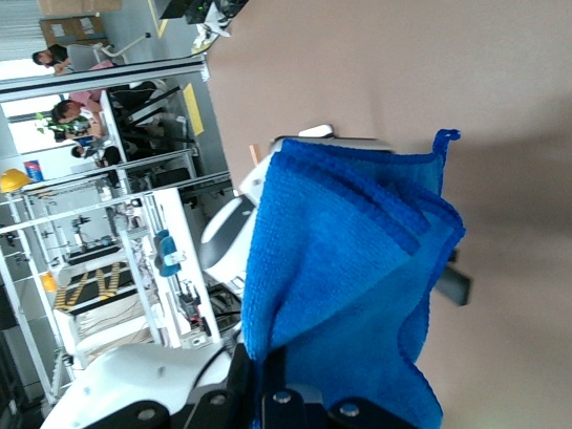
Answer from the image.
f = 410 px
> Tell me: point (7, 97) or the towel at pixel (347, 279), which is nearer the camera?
The closer one is the towel at pixel (347, 279).
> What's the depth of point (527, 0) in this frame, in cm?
It's 41 cm away.
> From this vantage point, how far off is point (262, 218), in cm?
Depth: 15 cm.
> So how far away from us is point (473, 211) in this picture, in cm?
About 54 cm.
